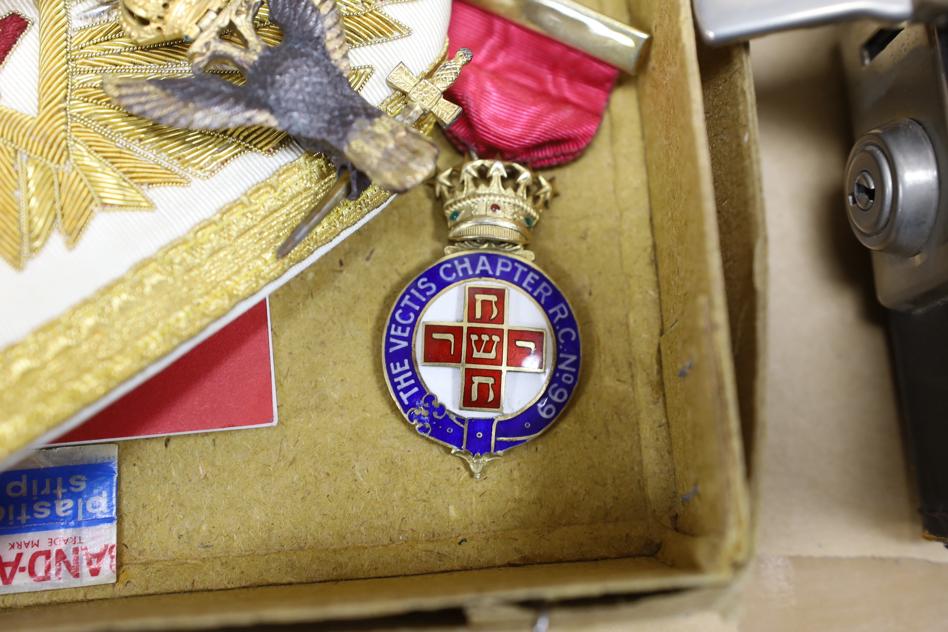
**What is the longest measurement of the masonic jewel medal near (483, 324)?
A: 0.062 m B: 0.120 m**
A

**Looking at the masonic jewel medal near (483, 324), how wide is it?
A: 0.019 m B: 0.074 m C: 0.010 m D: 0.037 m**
D

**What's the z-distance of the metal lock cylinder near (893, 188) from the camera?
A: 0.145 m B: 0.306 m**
A

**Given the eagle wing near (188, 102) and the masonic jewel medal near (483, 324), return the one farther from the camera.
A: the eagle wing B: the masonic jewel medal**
B

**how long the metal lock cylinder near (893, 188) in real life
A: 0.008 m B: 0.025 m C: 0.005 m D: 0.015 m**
B

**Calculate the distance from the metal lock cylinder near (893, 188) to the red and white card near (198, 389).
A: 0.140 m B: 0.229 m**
A

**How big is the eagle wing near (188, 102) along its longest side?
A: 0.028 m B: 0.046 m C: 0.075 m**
A

